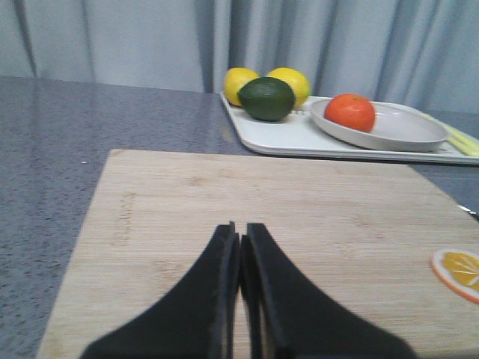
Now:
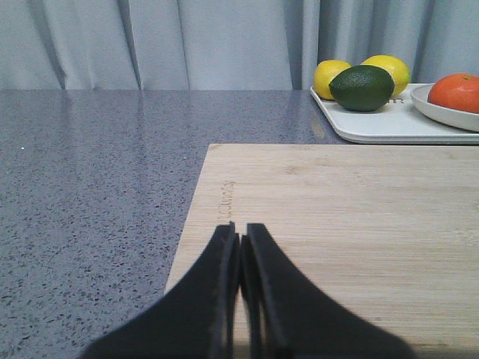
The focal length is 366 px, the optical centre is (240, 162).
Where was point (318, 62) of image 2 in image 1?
[228, 67]
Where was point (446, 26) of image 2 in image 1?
[343, 46]
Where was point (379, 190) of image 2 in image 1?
[275, 203]
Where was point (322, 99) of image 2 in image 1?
[231, 106]
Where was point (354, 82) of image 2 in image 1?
[259, 93]
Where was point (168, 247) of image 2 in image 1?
[58, 266]
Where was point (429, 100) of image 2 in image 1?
[324, 116]
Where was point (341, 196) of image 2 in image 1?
[241, 209]
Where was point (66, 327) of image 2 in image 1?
out of view
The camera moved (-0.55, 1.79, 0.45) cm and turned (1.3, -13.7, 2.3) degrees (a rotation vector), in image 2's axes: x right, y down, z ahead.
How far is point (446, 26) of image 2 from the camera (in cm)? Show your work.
Match in image 1: (343, 46)
Lens distortion: small
With the camera's turn undone = (343, 46) rotated by (-1.3, 13.7, -2.3) degrees = (440, 37)
Disparity in y = 37 - 26 = 11 px
Pixels from centre = 37 - 162 = -125 px
Depth = (focal length * move down - pixels from centre * move ahead) / disparity = (366 * 1.79 - (-125) * 0.45) / 11 = (655.14 - (-56.25)) / 11 = 711.39 / 11 = 64.7 cm
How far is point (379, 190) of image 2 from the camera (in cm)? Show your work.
Match in image 1: (275, 203)
Lens distortion: small
With the camera's turn undone = (275, 203) rotated by (-1.3, 13.7, -2.3) degrees = (369, 211)
Disparity in y = 211 - 190 = 21 px
Pixels from centre = 211 - 162 = 49 px
Depth = (focal length * move down - pixels from centre * move ahead) / disparity = (366 * 1.79 - 49 * 0.45) / 21 = (655.14 - 22.05) / 21 = 633.09 / 21 = 30.1 cm
